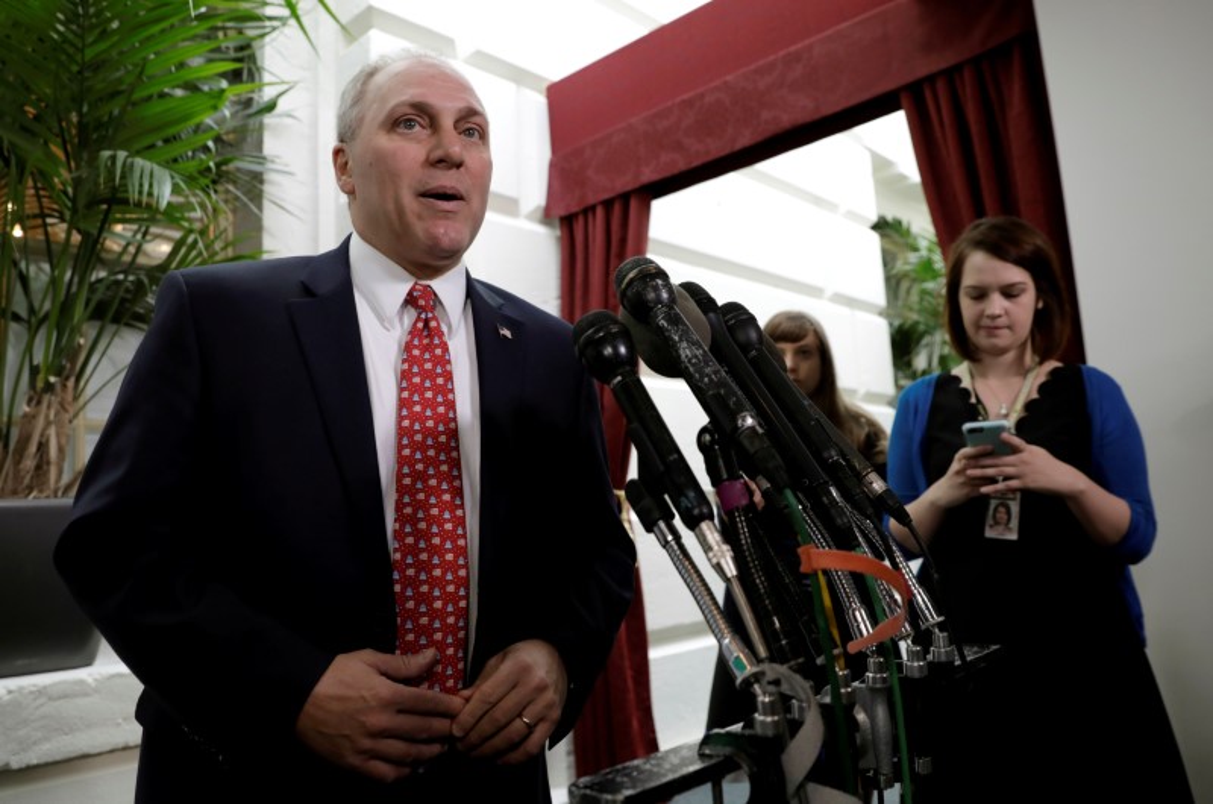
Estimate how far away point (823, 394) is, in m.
0.72
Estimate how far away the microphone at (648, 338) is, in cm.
70.8
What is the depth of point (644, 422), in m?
0.61
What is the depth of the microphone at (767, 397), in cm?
67.4
